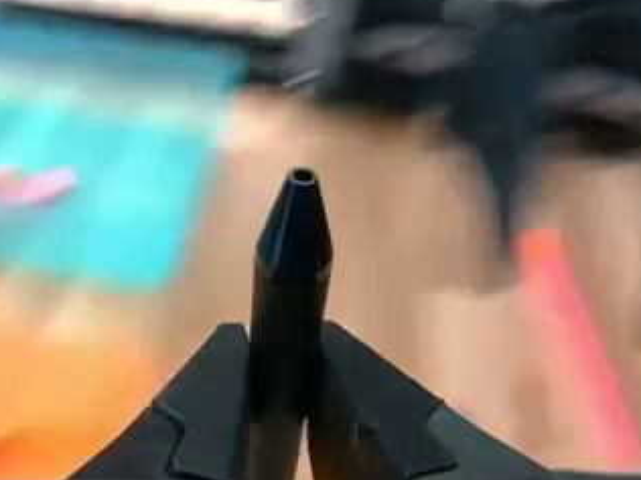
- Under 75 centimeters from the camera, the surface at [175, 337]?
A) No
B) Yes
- B)
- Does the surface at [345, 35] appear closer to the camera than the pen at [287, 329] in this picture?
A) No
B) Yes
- A)
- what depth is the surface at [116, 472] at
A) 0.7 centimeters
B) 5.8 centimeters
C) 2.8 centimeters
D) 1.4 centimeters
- B)
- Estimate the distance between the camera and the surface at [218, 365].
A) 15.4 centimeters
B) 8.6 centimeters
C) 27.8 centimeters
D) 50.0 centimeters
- B)
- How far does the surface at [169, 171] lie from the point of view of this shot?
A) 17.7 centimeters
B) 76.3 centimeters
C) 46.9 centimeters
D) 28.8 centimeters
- C)
